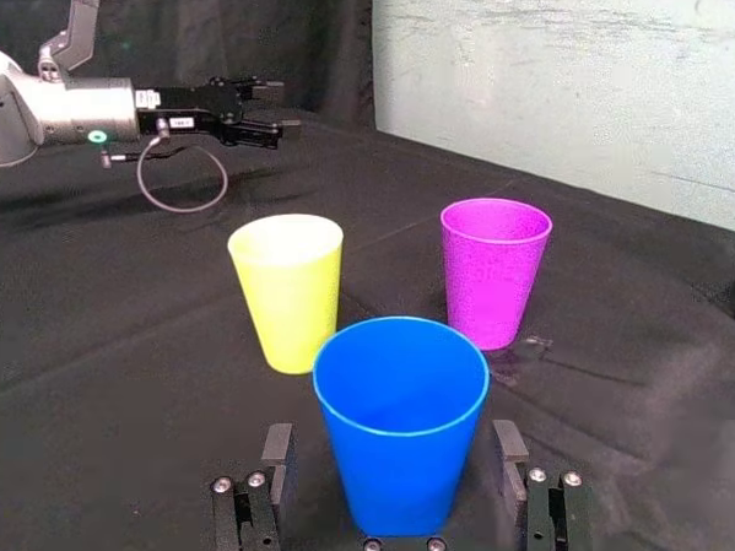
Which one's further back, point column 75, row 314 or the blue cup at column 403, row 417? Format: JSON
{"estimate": "point column 75, row 314"}
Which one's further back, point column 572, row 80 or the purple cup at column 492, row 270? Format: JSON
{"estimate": "point column 572, row 80"}
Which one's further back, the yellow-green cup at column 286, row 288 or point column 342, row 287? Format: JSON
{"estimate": "point column 342, row 287"}
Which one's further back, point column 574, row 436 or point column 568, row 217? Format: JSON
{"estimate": "point column 568, row 217"}
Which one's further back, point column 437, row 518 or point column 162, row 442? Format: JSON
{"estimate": "point column 162, row 442"}
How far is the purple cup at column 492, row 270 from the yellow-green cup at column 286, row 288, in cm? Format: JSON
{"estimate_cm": 11.4}
